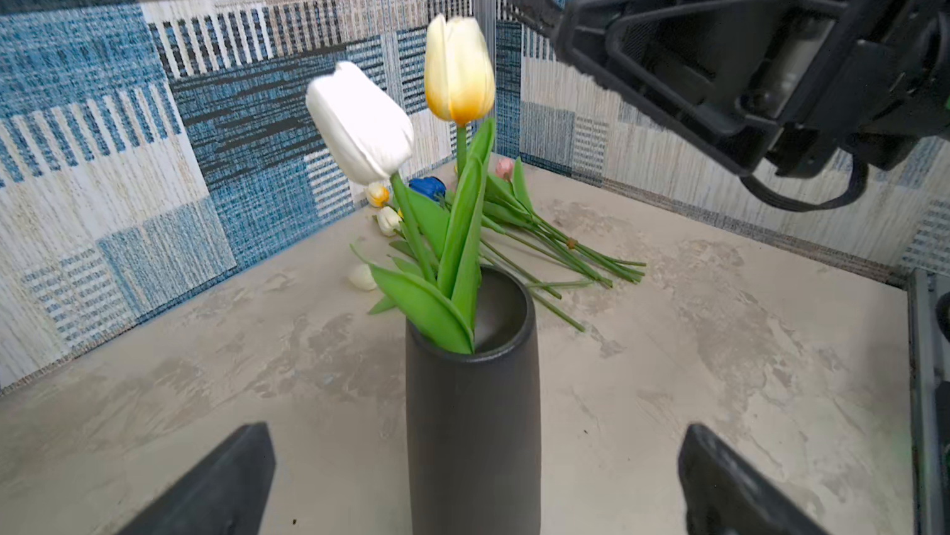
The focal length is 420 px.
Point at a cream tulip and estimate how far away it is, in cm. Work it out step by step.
Location: (459, 72)
Endpoints: (424, 70), (493, 70)
Size in the image = 493 − 424 = 69 px
Real size ≈ 3.2 cm
Distance = focal length × real size ÷ size in the image = 420 × 3.2 ÷ 69 = 19.5 cm
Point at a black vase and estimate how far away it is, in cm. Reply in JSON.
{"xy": [471, 395], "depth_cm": 20.6}
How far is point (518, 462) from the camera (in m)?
0.240
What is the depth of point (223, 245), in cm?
61.1
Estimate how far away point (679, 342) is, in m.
0.478
